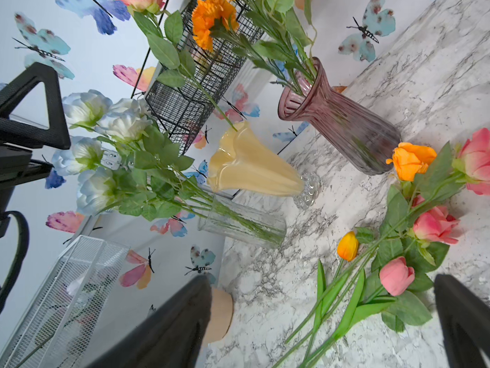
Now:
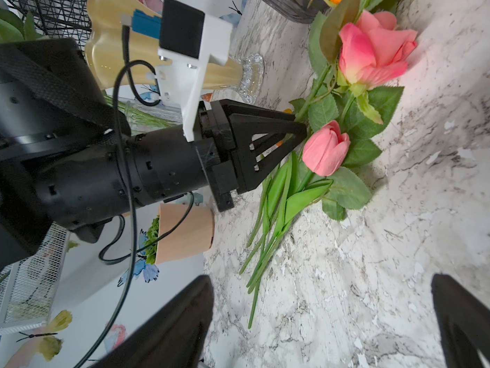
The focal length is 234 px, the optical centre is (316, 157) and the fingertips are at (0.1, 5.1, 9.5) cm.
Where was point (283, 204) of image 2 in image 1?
[348, 309]
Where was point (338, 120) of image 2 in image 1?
[403, 255]
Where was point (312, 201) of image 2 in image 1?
[375, 312]
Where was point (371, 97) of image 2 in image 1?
[427, 246]
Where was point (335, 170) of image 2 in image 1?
[402, 292]
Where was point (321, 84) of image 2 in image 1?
[393, 230]
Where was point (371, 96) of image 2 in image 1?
[427, 245]
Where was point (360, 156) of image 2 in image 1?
[419, 284]
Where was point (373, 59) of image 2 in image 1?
[438, 232]
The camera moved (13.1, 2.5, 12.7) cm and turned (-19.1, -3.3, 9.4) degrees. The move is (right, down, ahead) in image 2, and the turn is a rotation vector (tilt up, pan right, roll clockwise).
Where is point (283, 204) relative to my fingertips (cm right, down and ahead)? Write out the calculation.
Same point in image 1: (348, 309)
Lens distortion: small
With the camera's turn undone = (348, 309) rotated by (19.1, 3.3, -9.4) degrees = (372, 209)
Parallax in x = 372 - 283 = 89 px
Pixels from centre = 372 - 316 = 56 px
Depth = (focal length * move right - pixels from centre * move ahead) / parallax = (234 * 13.1 - 56 * 12.7) / 89 = (3065.4 - 711.2) / 89 = 2354.2 / 89 = 26.5 cm
Right of the camera: about -3.8 cm
Down from the camera: about 4.9 cm
Offset = (right, down, depth) - fingertips = (-3.8, 4.9, 26.5) - (0.1, 5.1, 9.5) = (-3.9, -0.2, 17.0) cm
Between the fingers? no
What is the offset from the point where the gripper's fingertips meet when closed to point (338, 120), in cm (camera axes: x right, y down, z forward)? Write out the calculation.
Same point in image 1: (403, 255)
Lens distortion: small
With the camera's turn undone = (403, 255) rotated by (19.1, 3.3, -9.4) degrees = (420, 158)
Parallax in x = 420 - 338 = 82 px
Pixels from centre = 420 - 316 = 104 px
Depth = (focal length * move right - pixels from centre * move ahead) / parallax = (234 * 13.1 - 104 * 12.7) / 82 = (3065.4 - 1320.8) / 82 = 1744.6 / 82 = 21.3 cm
Right of the camera: about 2.0 cm
Down from the camera: about -3.1 cm
Offset = (right, down, depth) - fingertips = (2.0, -3.1, 21.3) - (0.1, 5.1, 9.5) = (1.9, -8.2, 11.8) cm
Between the fingers? no
